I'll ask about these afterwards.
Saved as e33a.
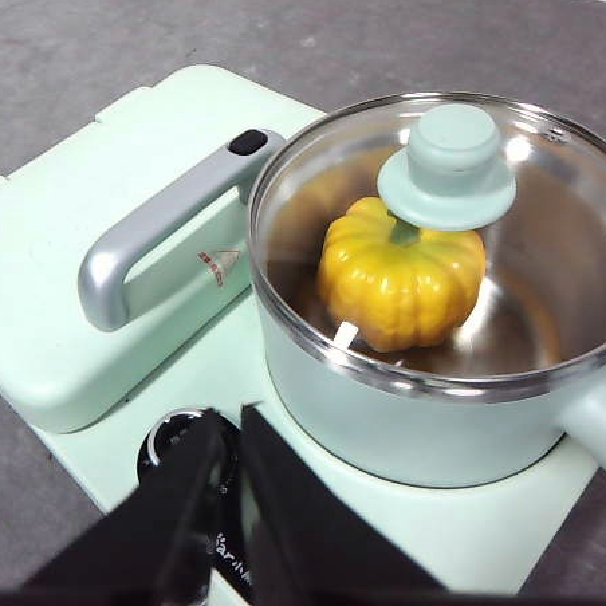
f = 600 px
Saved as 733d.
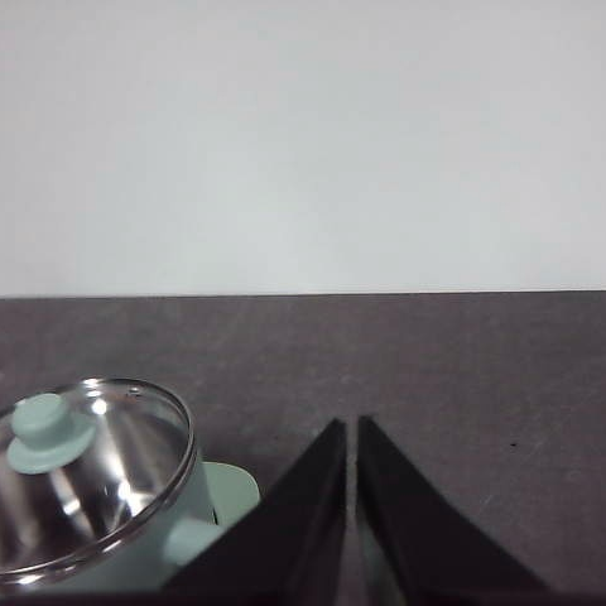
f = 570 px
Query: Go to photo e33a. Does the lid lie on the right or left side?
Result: right
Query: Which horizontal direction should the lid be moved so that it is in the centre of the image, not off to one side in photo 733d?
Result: right
